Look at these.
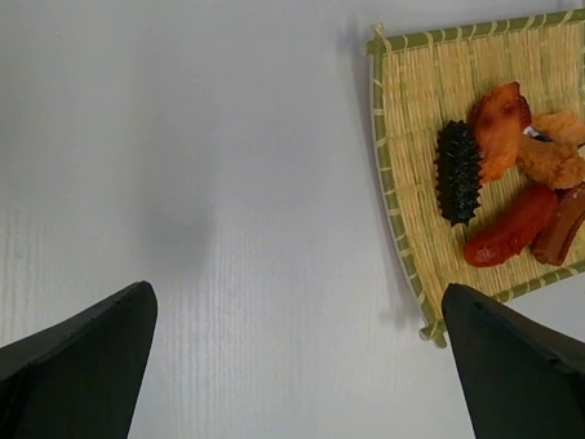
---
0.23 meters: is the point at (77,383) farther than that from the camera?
No.
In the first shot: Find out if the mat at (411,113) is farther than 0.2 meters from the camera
Yes.
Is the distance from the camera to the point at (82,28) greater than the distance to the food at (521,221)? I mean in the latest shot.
No.
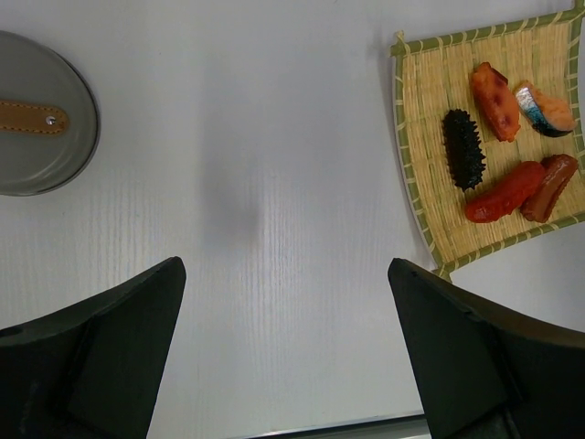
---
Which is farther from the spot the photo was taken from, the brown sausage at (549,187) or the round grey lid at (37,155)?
brown sausage
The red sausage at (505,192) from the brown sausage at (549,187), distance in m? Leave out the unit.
0.060
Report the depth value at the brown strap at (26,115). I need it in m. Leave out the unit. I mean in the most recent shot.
0.229
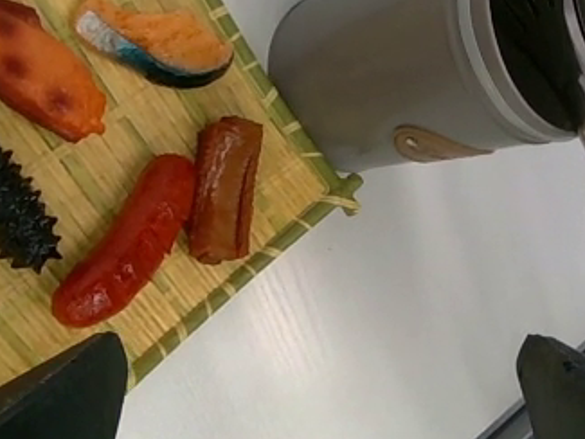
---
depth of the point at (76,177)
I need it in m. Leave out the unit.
0.328
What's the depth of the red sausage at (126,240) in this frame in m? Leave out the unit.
0.315
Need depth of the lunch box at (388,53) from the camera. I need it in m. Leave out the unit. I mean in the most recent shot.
0.314
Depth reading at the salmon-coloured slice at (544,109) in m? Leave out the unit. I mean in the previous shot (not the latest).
0.346
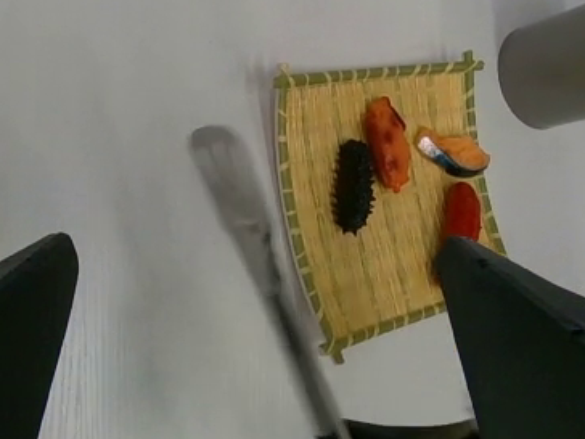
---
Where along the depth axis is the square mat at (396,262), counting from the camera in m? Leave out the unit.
0.521
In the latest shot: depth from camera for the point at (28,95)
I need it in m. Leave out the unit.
0.385
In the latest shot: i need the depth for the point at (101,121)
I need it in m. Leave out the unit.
0.408
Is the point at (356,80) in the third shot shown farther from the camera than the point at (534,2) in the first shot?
No.
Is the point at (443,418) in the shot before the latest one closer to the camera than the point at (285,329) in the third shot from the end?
No.
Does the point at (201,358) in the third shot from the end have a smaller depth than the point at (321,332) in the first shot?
Yes.
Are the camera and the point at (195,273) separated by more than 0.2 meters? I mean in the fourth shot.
Yes.
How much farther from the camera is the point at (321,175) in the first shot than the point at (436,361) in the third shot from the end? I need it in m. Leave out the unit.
0.237
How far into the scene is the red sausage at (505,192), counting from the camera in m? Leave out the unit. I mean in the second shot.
0.328
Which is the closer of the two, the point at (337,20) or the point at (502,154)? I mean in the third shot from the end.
point at (337,20)
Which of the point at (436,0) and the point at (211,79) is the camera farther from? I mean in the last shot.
point at (436,0)
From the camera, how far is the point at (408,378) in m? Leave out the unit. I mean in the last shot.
0.525
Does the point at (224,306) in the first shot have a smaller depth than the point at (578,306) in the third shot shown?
Yes.
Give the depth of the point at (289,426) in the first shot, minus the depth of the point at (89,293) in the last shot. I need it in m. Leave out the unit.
-0.060
